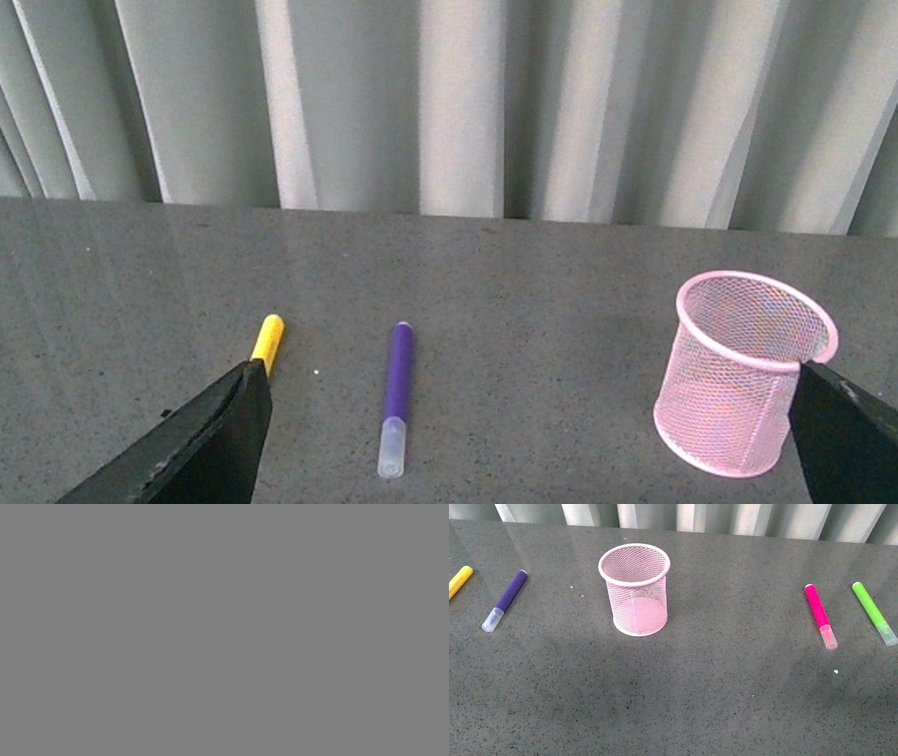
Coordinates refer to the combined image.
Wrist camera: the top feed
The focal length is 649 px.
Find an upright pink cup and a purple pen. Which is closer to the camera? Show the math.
Upright pink cup: pixel (744, 375), depth ~ 34.7 cm
Purple pen: pixel (396, 399), depth ~ 42.9 cm
Compare the depths: 34.7 < 42.9
Answer: upright pink cup
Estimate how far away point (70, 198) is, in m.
0.68
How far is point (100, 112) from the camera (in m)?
0.64
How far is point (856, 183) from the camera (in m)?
0.64
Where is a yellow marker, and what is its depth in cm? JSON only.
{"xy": [267, 341], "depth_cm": 47.1}
